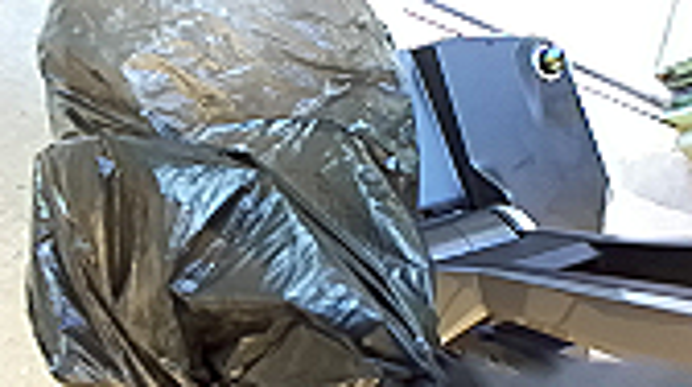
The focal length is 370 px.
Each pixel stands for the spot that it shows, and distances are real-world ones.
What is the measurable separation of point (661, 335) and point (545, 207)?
0.39m

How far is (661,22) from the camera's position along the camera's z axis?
1.10 metres

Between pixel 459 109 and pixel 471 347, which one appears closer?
pixel 471 347

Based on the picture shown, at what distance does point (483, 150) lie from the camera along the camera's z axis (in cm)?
51.8

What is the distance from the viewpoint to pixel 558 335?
0.698ft

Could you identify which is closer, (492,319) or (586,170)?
(492,319)

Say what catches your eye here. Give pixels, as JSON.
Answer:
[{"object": "black trash bag", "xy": [236, 207]}]

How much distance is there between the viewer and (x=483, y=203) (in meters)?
0.50

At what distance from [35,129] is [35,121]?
0.01 meters

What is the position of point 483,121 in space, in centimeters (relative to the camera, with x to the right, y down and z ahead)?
(19.5, -10.3, 52.9)

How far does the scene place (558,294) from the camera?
8.11 inches

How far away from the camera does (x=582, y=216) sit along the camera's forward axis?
1.770ft

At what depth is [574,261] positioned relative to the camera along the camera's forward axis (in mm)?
268

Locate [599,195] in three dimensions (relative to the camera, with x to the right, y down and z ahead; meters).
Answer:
(0.378, 0.003, 0.559)

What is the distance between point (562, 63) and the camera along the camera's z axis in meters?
0.57

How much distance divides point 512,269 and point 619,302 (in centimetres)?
7.6

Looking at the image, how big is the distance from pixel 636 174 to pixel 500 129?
77.3 cm
